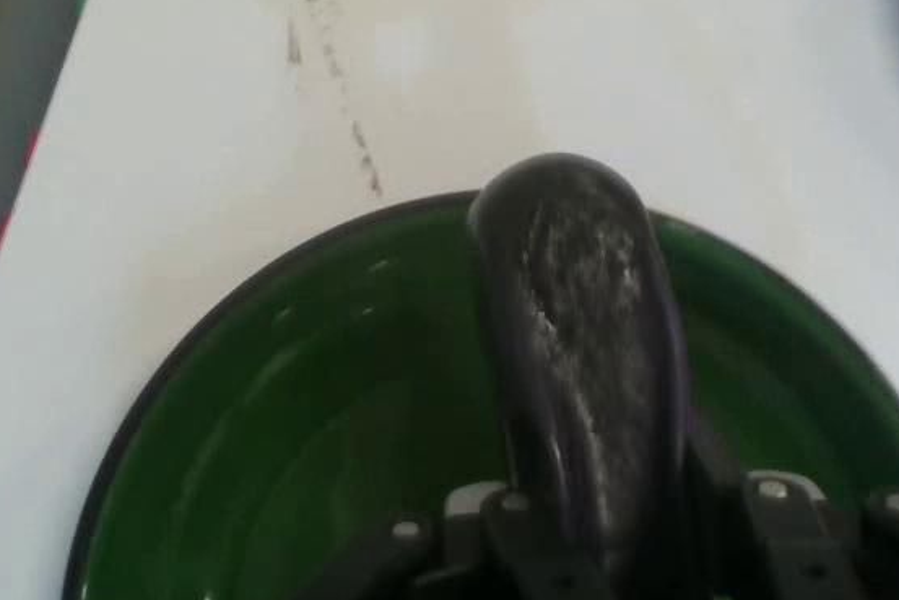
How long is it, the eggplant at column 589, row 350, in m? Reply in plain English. From one end to the other, the eggplant at column 589, row 350 is roughly 0.076 metres.
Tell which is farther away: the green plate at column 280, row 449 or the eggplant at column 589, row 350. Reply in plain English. Seen from the camera, of the green plate at column 280, row 449 and the eggplant at column 589, row 350 the further one is the green plate.
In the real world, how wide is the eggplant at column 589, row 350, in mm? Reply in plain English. The estimated width of the eggplant at column 589, row 350 is 32 millimetres.
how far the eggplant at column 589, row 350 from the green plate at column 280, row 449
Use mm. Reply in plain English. The distance from the eggplant at column 589, row 350 to the green plate at column 280, row 449 is 133 millimetres.
